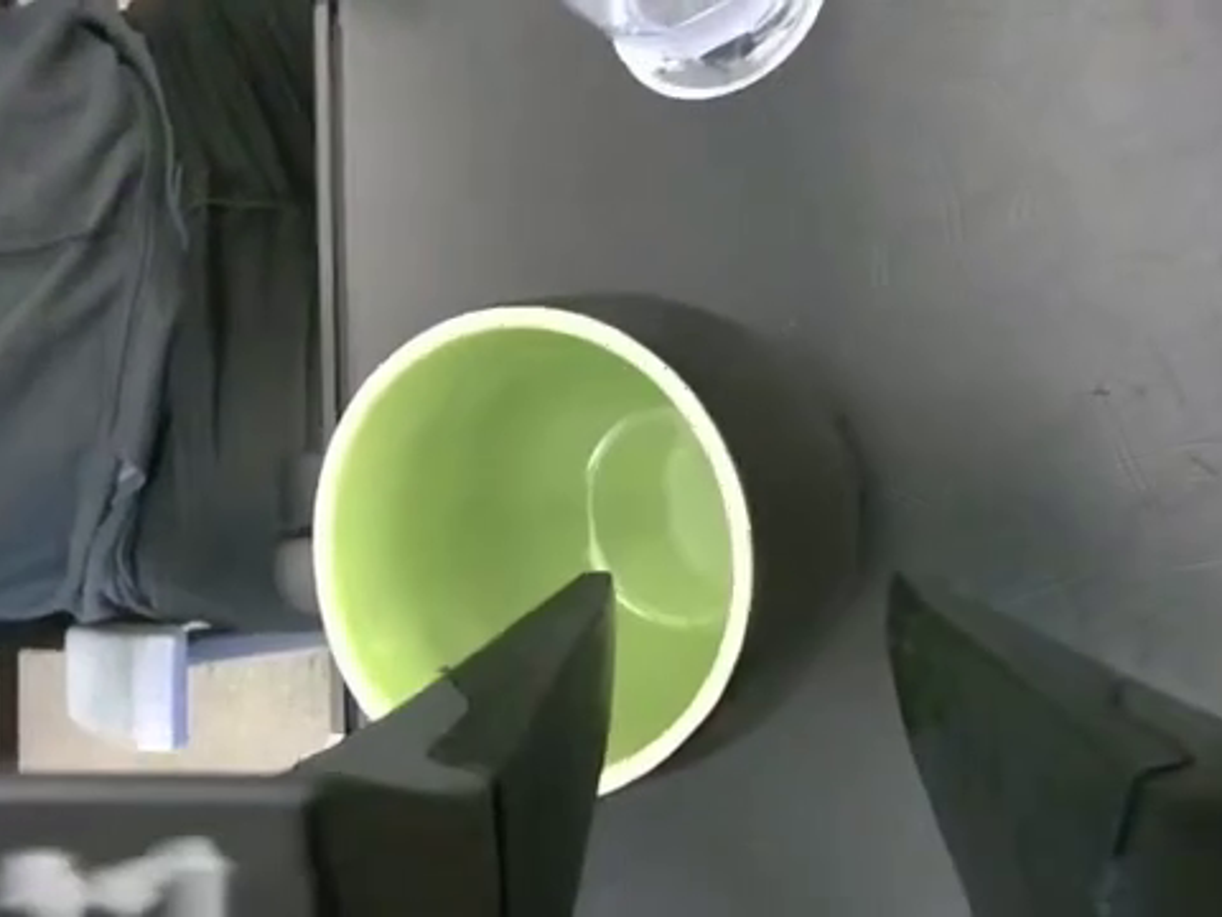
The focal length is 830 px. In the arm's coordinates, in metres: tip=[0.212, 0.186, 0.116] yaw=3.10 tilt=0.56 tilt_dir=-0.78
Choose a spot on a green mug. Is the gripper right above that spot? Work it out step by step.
Green mug: at (523, 416)
Going straight down, the gripper lands at: (893, 536)
Gap right in the picture ≈ -0.065 m
Gap up in the picture ≈ 0.029 m
Picture right, in the arm's axes = (cos(yaw), sin(yaw)) = (cos(3.10), sin(3.10)) = (-0.999, 0.042)
Picture up, in the arm's axes = (-sin(yaw), cos(yaw)) = (-0.042, -0.999)
Move = gap right * picture right + gap up * picture up = -0.065 * (-0.999, 0.042) + 0.029 * (-0.042, -0.999) = (0.064, -0.032) m
Target = tip + move = (0.212, 0.186) + (0.064, -0.032) = (0.276, 0.154) m
Length of the move = sqrt(0.064^2 + (-0.032)^2) = 0.072 m
Lined up (within 0.02 m)? 0.072 >= 0.02, so no
